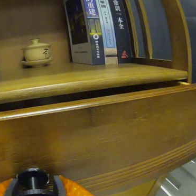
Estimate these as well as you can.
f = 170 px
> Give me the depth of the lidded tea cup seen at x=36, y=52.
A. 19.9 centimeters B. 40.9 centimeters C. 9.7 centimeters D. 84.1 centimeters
B.
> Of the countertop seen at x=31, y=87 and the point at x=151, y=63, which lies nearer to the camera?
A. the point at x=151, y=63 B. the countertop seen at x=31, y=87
B.
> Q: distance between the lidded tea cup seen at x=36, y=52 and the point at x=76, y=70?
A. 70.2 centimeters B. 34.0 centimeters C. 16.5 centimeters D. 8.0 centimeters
C.
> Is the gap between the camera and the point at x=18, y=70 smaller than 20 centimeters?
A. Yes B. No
B.
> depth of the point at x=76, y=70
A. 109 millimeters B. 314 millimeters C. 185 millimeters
B.
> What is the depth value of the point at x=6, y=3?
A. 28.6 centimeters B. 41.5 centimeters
B.
